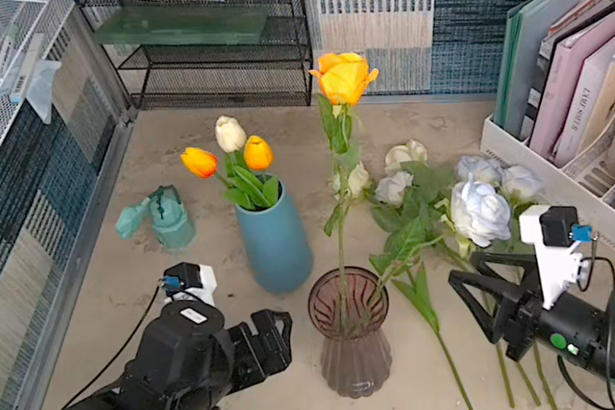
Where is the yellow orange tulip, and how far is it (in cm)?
(258, 154), 72.2 cm
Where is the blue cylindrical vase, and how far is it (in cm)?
(272, 234), 81.3 cm
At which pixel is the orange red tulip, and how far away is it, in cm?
(203, 163), 74.3 cm
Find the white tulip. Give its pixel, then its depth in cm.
(230, 135), 74.6 cm
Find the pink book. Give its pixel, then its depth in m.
(546, 130), 0.996 m
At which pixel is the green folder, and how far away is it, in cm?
(515, 87), 100.1 cm
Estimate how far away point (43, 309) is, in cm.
98.5
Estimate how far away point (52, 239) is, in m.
1.014
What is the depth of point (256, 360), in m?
0.627
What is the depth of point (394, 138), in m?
1.175
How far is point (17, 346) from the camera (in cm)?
91.7
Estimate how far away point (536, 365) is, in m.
0.889
